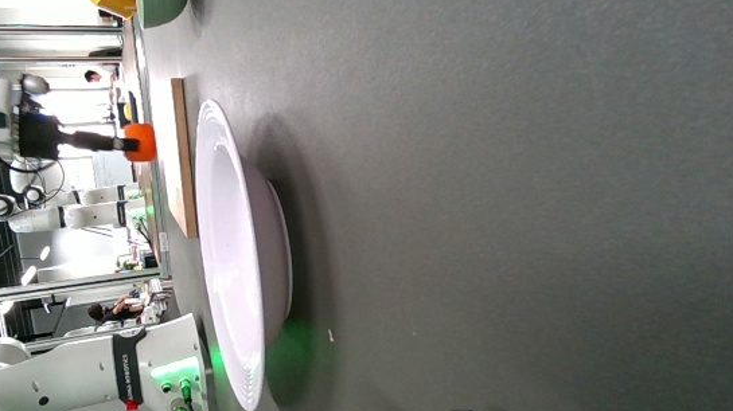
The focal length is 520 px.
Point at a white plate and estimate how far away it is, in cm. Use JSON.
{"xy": [242, 276], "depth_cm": 41.2}
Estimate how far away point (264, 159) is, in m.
0.36
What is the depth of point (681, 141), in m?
0.09
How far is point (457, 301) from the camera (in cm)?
16.5
